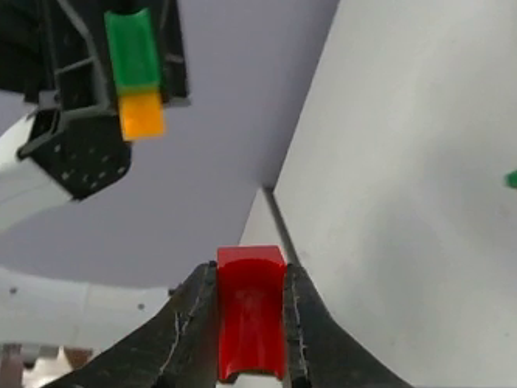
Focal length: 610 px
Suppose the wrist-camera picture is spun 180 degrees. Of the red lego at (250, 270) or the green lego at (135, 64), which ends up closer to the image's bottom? the green lego
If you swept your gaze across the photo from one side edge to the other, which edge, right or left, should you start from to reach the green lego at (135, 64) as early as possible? left
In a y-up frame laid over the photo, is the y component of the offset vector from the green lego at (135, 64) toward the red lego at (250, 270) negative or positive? negative
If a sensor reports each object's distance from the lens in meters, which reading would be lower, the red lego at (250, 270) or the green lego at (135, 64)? the red lego
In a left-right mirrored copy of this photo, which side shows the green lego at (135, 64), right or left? right
